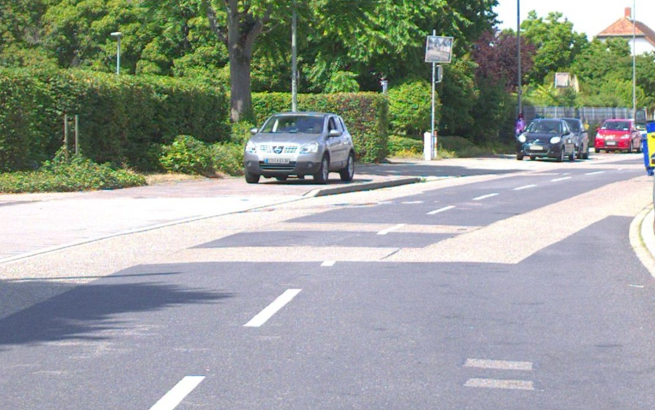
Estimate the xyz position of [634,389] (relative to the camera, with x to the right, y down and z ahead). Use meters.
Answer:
(1.69, 1.01, 11.43)

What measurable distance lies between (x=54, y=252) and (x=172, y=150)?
1056 inches

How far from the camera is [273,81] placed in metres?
66.7

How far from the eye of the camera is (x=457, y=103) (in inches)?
2920

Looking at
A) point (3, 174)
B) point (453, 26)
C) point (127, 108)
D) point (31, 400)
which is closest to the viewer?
point (31, 400)

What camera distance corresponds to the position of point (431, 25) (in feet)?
242

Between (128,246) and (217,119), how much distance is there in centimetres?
3058

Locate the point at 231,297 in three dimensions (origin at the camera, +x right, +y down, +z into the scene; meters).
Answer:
(-0.75, 0.71, 16.17)

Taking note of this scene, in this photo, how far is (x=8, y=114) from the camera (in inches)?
1619

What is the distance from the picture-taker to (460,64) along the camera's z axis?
261ft

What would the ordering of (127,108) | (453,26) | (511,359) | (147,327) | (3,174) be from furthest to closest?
(453,26) → (127,108) → (3,174) → (147,327) → (511,359)

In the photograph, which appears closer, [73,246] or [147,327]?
[147,327]

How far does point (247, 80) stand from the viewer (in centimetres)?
6635

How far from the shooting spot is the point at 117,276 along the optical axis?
723 inches

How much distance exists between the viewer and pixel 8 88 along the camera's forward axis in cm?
4103

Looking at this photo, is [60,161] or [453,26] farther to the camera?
[453,26]

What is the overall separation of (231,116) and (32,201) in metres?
22.4

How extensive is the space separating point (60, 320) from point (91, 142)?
27.8m

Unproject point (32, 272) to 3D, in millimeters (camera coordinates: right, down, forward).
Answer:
(-2731, 614, 19263)

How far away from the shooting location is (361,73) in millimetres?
73624

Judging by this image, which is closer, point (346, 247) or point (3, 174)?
point (346, 247)

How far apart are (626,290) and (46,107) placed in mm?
25834

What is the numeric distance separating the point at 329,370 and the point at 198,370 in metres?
0.74
